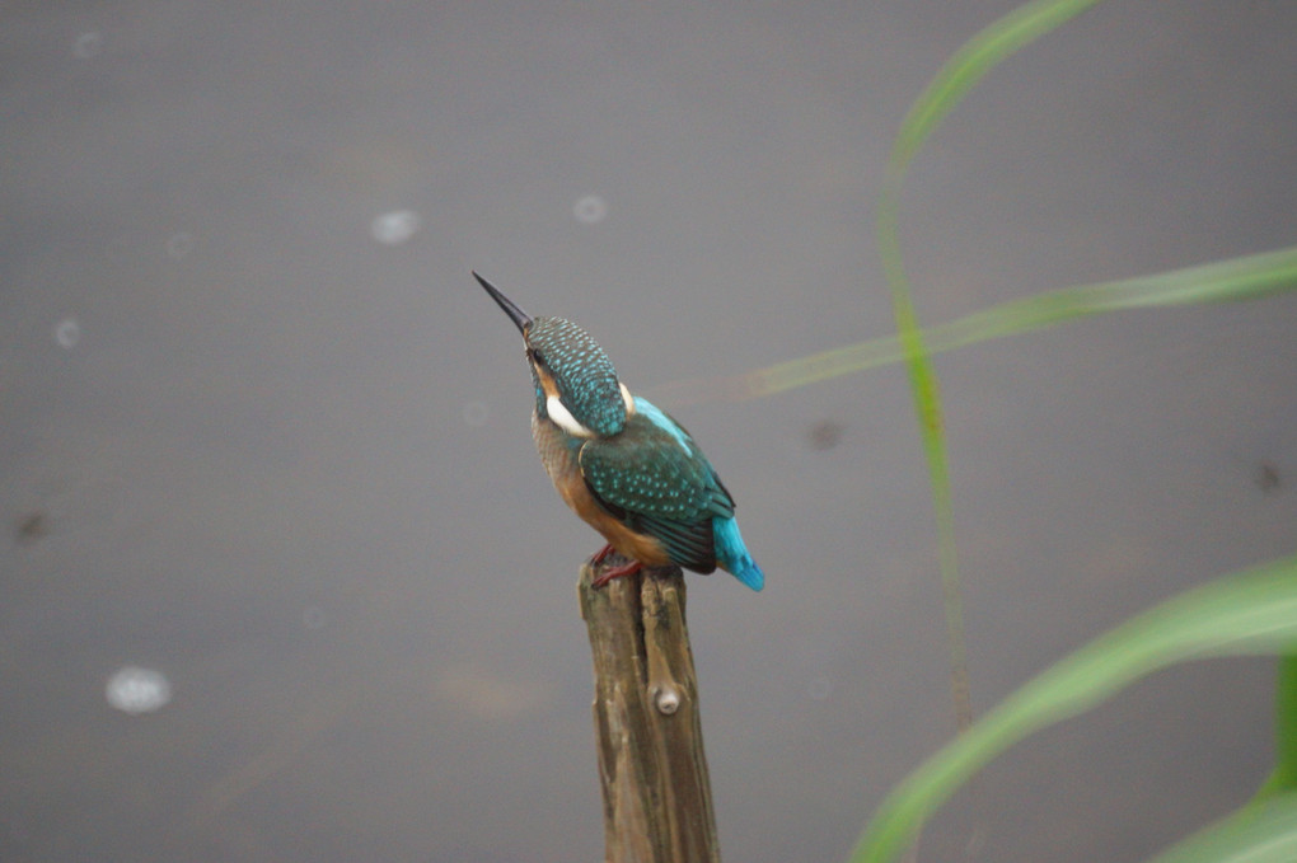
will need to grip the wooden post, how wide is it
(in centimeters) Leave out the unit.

3.5

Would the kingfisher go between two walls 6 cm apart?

yes

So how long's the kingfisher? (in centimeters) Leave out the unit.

15.6

